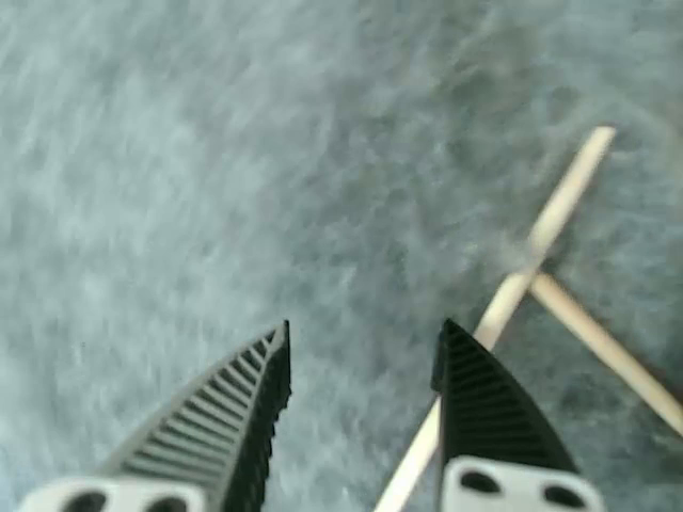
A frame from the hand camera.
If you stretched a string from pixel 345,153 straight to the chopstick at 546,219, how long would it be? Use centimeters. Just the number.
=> 5.7
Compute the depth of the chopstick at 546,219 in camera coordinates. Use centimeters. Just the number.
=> 13.0
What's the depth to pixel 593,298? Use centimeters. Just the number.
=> 13.1
